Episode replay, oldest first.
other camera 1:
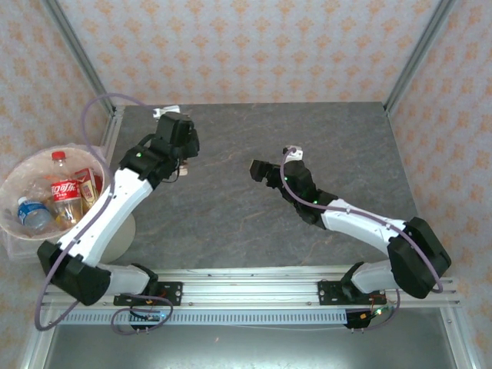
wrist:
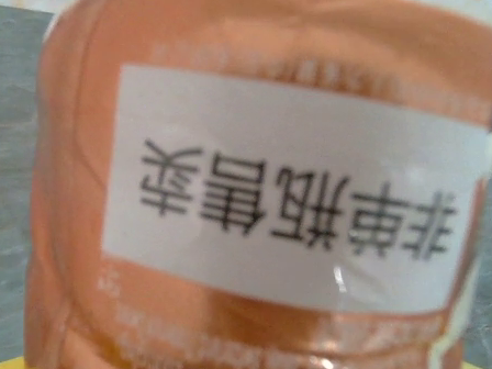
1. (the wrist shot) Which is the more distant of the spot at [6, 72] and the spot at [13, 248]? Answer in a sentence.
Of the spot at [6, 72] and the spot at [13, 248], the one farther from the camera is the spot at [6, 72].
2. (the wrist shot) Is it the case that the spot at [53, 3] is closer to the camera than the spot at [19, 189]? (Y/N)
N.
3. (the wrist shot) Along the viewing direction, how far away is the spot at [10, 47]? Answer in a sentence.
Relative to the camera, the spot at [10, 47] sits at a depth of 47.6 cm.
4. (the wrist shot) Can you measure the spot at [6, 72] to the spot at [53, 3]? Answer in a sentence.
Measured in 3D, the distance from the spot at [6, 72] to the spot at [53, 3] is 11.6 cm.
